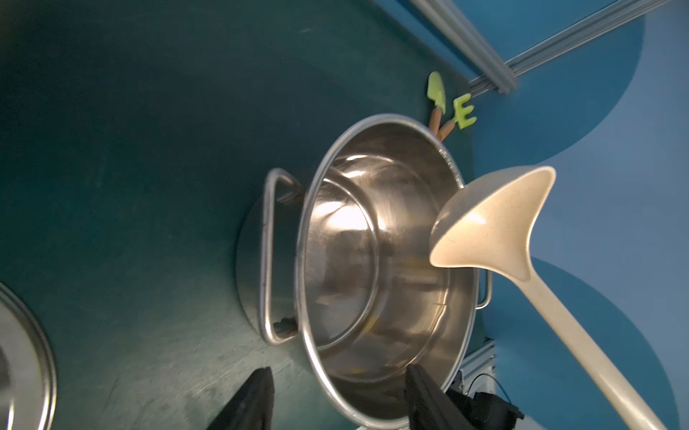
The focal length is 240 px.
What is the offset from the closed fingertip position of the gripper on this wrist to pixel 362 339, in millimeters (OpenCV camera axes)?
(32, 116, 266)

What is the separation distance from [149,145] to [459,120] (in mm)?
643

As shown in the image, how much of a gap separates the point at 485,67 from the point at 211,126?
62.6cm

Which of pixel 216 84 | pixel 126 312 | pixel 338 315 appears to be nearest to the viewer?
pixel 126 312

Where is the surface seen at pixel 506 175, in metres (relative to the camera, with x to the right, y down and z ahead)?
(0.118, -0.031, 0.171)

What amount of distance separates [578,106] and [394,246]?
0.53 metres

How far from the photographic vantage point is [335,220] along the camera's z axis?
14.73 inches

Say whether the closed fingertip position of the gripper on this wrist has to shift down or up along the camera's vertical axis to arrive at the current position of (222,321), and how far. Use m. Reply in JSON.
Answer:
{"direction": "down", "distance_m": 0.056}

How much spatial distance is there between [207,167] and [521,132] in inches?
27.79

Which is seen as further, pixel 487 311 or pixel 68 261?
pixel 487 311

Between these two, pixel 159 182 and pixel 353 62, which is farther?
pixel 353 62

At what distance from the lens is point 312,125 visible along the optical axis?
1.158 ft

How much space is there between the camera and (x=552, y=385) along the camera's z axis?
21.19 inches

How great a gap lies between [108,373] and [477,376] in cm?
69.8

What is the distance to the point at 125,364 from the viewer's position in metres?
0.22

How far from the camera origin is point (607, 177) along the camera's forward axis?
0.49m

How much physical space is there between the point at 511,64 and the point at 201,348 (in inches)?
33.36

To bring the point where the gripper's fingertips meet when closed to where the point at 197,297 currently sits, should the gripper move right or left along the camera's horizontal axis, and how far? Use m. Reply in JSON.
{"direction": "left", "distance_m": 0.154}

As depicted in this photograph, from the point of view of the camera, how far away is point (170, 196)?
245mm

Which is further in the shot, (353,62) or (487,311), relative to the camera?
(487,311)

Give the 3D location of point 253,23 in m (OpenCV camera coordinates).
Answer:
(-0.112, -0.236, 0.305)

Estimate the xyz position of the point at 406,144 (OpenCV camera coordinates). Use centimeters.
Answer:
(7.1, -7.8, 26.4)

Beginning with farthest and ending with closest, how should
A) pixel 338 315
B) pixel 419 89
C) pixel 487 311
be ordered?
pixel 487 311, pixel 419 89, pixel 338 315

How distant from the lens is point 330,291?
1.192 feet

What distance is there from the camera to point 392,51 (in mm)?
475

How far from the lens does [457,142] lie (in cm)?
63.7

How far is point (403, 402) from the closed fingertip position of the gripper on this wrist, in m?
0.19
